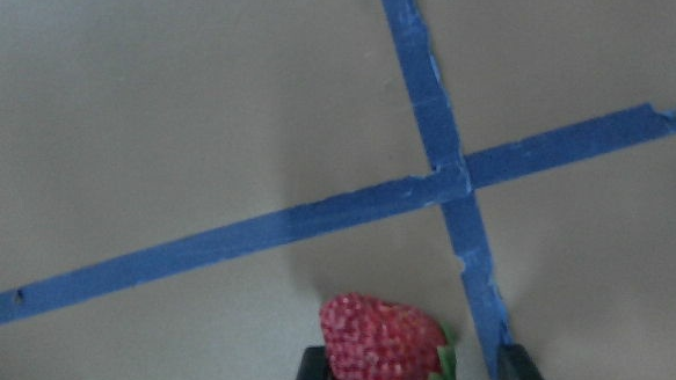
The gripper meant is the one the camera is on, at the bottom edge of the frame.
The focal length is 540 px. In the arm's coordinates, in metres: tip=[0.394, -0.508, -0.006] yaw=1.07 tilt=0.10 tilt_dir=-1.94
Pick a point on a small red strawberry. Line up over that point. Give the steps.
Small red strawberry: at (390, 353)
Where the gripper would land: (413, 376)
Offset right in the picture ≈ -0.004 m
Offset up in the picture ≈ 0.018 m
Picture right, in the arm's axes = (cos(yaw), sin(yaw)) = (cos(1.07), sin(1.07)) = (0.480, 0.877)
Picture up, in the arm's axes = (-sin(yaw), cos(yaw)) = (-0.877, 0.480)
Move = offset right * picture right + offset up * picture up = -0.004 * (0.480, 0.877) + 0.018 * (-0.877, 0.480) = (-0.018, 0.005) m
Target = tip + move = (0.394, -0.508) + (-0.018, 0.005) = (0.376, -0.503) m
Length of the move = sqrt((-0.018)^2 + 0.005^2) = 0.019 m
Lined up before the move (within 0.02 m)? 0.019 < 0.02, so yes
